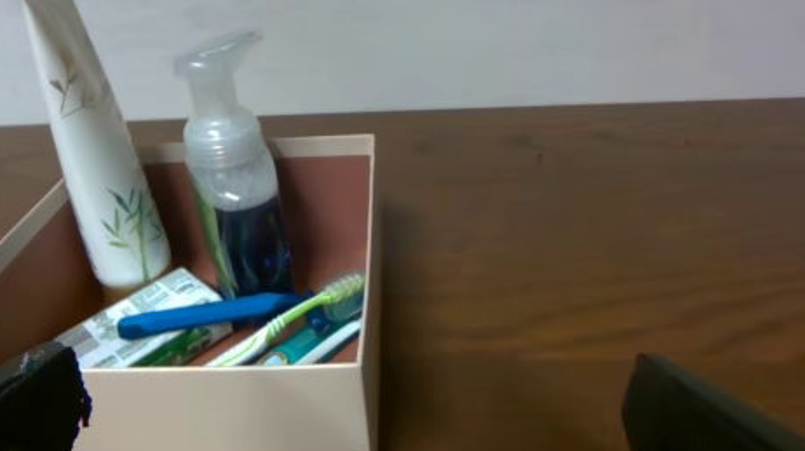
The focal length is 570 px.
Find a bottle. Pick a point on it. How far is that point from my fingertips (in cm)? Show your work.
Where the fingertips would meet: pixel (343, 396), depth ≈ 9.5 cm
Bottle: pixel (229, 157), depth ≈ 29.1 cm
Forward = object depth - fingertip depth = 29.1 - 9.5 = 19.6 cm
Right of the fingertips ≈ -5.9 cm
Down from the fingertips ≈ -5.1 cm
Distance = √(forward² + right² + down²) = √(19.6² + (-5.9)² + (-5.1)²) = 21.1 cm
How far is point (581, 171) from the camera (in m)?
0.479
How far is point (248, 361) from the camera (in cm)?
30.1
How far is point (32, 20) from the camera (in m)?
0.259
